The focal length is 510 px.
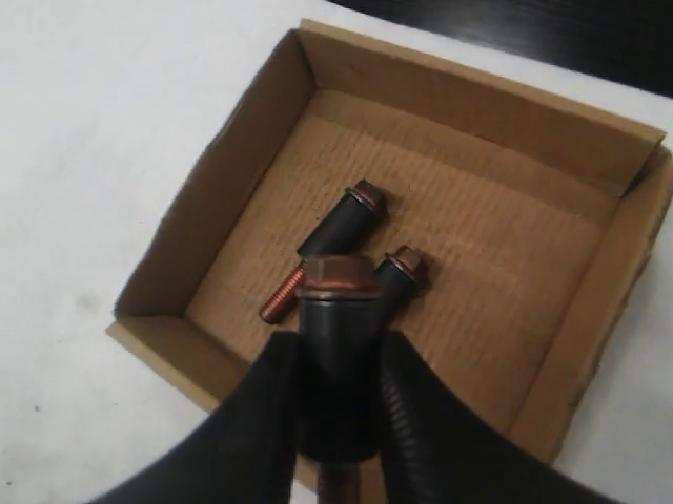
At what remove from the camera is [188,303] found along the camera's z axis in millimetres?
243

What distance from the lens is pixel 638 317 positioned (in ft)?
0.64

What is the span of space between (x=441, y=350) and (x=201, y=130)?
0.17 m

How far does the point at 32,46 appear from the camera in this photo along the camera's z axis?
0.33 m

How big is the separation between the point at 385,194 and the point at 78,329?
0.540 ft

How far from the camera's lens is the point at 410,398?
0.288 ft

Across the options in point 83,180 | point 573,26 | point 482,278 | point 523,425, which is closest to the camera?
point 523,425

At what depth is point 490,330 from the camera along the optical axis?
0.21 m

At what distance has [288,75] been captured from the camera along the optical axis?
242 millimetres

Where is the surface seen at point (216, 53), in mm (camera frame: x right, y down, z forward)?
(-67, -97, 288)

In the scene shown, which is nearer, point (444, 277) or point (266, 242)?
point (444, 277)

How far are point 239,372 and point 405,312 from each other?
0.246ft

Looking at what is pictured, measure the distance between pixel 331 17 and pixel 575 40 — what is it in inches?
4.76

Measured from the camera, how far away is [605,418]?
0.619 ft

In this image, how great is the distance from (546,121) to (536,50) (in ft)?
0.20

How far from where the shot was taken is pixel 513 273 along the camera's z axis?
0.21 meters

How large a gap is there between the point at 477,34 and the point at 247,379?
0.22 m

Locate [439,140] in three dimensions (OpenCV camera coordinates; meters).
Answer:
(0.047, -0.040, 0.237)

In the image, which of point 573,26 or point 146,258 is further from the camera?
point 573,26

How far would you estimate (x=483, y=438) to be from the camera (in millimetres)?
76

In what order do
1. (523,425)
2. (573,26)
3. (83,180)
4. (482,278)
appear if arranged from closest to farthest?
(523,425), (482,278), (573,26), (83,180)

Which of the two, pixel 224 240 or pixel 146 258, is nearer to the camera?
pixel 146 258

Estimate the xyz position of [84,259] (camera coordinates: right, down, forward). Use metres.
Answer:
(-0.130, 0.016, 0.268)
